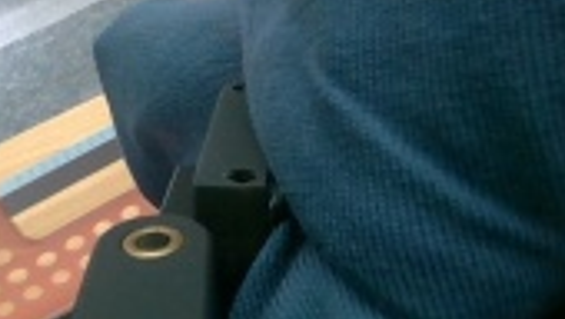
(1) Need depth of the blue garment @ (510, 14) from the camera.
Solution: 2 in
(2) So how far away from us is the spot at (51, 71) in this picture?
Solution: 61 in
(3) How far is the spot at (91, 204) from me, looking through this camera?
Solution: 14 in
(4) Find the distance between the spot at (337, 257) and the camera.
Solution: 3 in
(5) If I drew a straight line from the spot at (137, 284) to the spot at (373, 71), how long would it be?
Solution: 1 in
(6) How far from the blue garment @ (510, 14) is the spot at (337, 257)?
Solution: 1 in
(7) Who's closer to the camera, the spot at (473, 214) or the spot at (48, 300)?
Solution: the spot at (473, 214)
